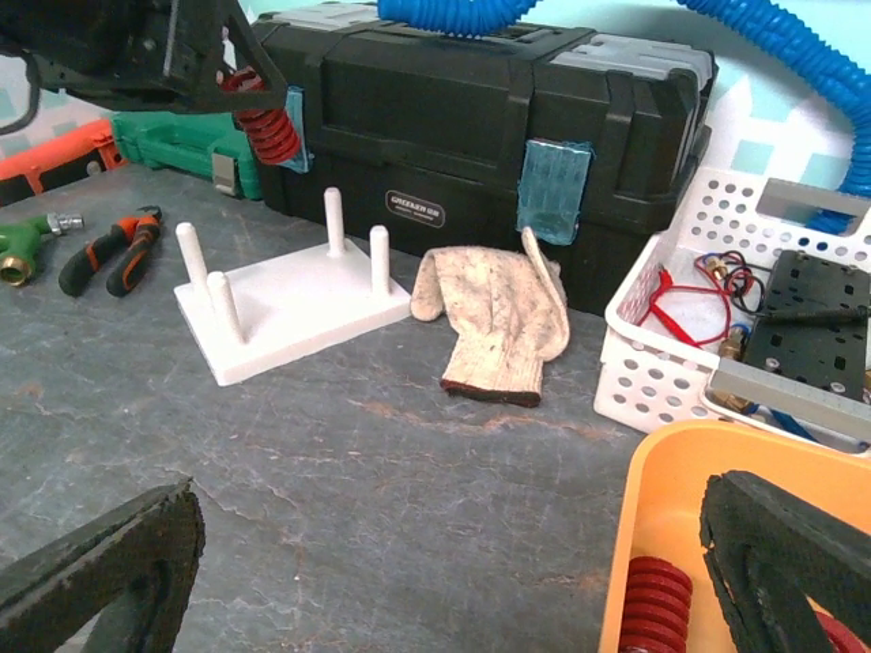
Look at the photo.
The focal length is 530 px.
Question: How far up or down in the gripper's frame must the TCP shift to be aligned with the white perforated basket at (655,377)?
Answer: 0.092 m down

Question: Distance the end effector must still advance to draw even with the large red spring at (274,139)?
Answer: 0.254 m

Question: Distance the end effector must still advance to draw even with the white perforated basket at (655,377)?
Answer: 0.189 m

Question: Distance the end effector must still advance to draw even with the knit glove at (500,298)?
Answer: 0.269 m

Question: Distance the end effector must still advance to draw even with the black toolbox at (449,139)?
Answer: 0.353 m

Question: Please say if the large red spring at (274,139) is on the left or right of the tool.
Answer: left

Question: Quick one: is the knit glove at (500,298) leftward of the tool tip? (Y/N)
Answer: N

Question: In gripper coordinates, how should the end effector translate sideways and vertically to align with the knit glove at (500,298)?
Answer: 0.042 m right and 0.079 m down

